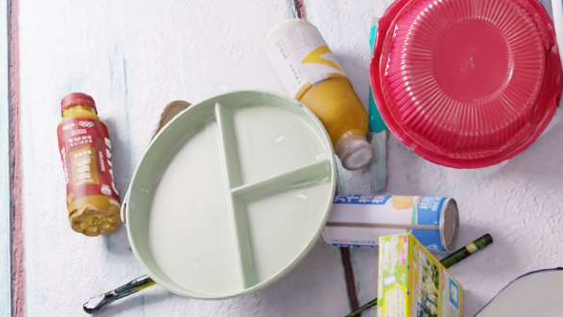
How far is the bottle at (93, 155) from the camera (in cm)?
100.6
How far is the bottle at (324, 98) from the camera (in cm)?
92.8
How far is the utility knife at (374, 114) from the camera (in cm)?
93.7
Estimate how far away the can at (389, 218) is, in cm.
86.1
